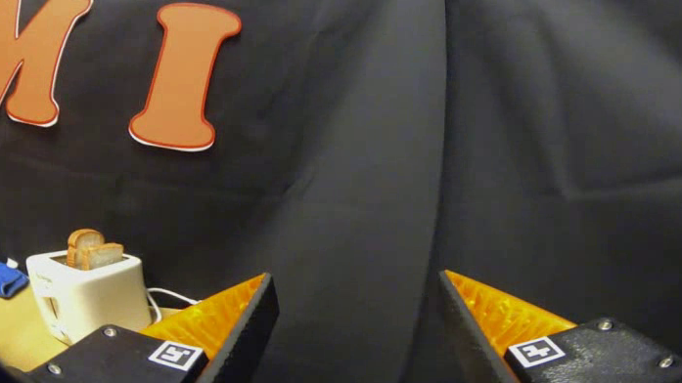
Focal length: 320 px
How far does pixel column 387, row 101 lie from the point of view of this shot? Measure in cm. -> ~54.2 cm
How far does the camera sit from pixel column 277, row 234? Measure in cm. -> ~58.6 cm
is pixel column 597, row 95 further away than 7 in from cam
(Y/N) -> Y
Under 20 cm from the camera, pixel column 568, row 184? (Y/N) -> N
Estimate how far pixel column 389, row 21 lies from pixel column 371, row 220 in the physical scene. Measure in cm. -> ~45.9 cm
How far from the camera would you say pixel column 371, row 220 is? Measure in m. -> ~0.530 m
